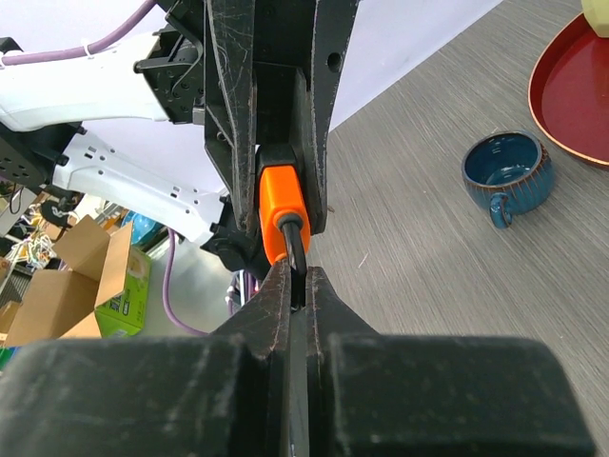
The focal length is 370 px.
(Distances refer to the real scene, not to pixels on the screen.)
<question>I'd like to know the distance between the spot at [127, 90] and the spot at [502, 23]. Use a full sentence.</question>
<answer>Taking depth into account, the spot at [127, 90] and the spot at [502, 23] are 57 centimeters apart.</answer>
<question>I'd like to know the distance between the spot at [43, 356] and the spot at [410, 288]. Use a full sentence.</question>
<answer>Taking depth into account, the spot at [43, 356] and the spot at [410, 288] are 44 centimeters apart.</answer>
<question>I'd like to know the distance between the spot at [161, 69] and the spot at [277, 276]. Use a full sentence.</question>
<answer>Taking depth into account, the spot at [161, 69] and the spot at [277, 276] are 24 centimeters apart.</answer>
<question>The spot at [410, 288] nearer to the lens than the spot at [483, 88]?</question>
<answer>Yes</answer>
<question>How far off is the spot at [277, 276] from whoever took this picture? Use a full sentence.</question>
<answer>From where the picture was taken, the spot at [277, 276] is about 12 centimeters away.</answer>
